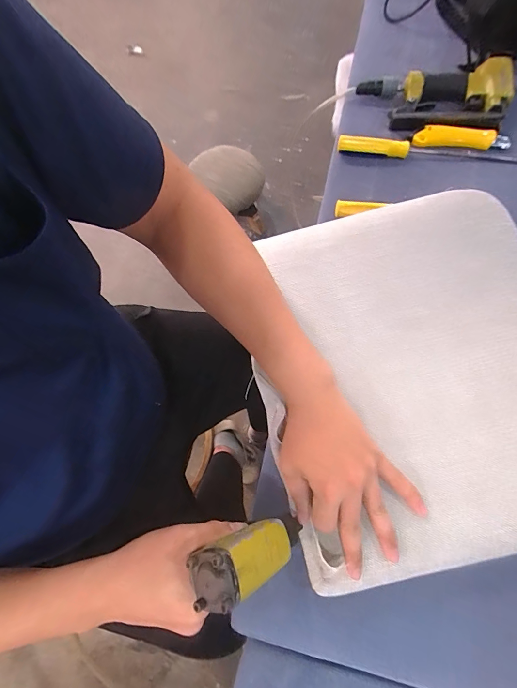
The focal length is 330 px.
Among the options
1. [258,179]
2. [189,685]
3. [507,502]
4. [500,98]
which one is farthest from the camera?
[258,179]

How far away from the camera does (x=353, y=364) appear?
0.402 metres

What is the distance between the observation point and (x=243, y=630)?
0.381m

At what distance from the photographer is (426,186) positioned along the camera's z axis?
588mm

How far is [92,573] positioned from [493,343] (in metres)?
0.492

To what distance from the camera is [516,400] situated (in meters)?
0.367

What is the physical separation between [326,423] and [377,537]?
13.2 cm

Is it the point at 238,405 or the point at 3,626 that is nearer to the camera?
the point at 3,626

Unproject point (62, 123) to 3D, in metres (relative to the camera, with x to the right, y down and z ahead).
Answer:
(-0.130, -0.147, 0.234)

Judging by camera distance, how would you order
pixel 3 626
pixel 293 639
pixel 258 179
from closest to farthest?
pixel 3 626, pixel 293 639, pixel 258 179

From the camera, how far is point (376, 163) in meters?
0.583

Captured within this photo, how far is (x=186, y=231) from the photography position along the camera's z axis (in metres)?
0.328

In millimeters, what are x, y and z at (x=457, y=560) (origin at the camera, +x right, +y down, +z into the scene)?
(209, 228, 329)

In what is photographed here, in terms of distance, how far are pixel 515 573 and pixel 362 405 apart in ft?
0.813

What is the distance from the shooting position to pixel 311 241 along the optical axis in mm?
455

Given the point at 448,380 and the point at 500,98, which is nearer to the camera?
the point at 448,380

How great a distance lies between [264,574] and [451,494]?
0.706ft

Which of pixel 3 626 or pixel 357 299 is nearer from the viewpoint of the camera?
pixel 3 626

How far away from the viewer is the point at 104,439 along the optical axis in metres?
0.349

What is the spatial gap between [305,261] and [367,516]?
0.313 m

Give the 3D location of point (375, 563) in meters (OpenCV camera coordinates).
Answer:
(0.123, 0.230, 0.331)

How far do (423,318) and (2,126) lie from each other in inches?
16.53

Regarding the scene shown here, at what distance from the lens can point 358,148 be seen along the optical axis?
0.580 m
